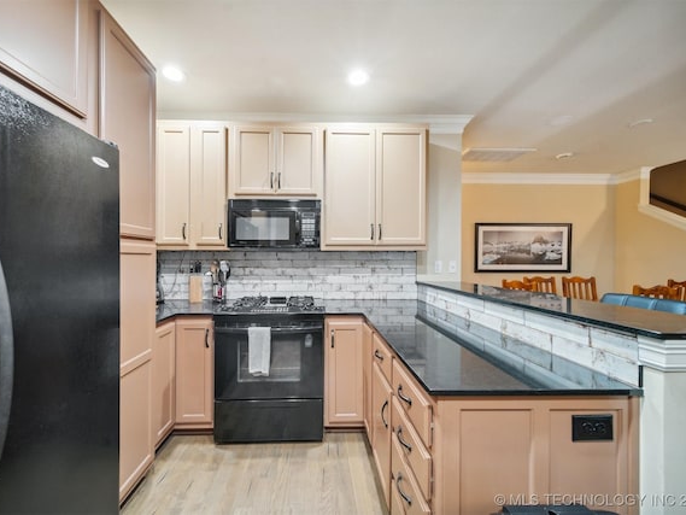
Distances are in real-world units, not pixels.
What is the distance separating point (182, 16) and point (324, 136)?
126cm

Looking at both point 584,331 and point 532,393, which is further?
point 584,331

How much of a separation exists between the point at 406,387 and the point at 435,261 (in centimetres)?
201

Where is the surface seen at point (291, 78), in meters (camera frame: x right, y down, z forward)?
(-0.38, -1.30, 2.43)

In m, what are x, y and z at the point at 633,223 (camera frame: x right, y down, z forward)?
(4.29, -0.50, 5.16)

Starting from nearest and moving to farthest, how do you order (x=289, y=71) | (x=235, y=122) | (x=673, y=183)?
1. (x=289, y=71)
2. (x=235, y=122)
3. (x=673, y=183)

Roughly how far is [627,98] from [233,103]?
323 cm

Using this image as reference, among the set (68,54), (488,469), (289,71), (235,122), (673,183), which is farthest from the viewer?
(673,183)

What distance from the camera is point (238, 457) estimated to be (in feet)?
7.28

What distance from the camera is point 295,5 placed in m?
1.72

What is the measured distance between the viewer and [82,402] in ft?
3.33

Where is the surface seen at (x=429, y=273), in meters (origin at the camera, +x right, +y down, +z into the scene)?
(0.81, 0.15, 3.18)

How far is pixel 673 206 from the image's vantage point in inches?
194

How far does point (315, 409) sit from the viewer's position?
7.88 ft

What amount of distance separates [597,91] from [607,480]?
283 cm

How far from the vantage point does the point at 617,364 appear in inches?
43.4

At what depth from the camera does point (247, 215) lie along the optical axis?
2.68 m

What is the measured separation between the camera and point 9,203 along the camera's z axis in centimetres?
73

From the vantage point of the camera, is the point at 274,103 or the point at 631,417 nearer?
the point at 631,417

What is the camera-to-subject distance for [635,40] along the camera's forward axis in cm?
209

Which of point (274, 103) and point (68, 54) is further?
point (274, 103)

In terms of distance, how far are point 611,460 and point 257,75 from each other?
2.72m

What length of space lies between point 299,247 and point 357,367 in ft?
3.39
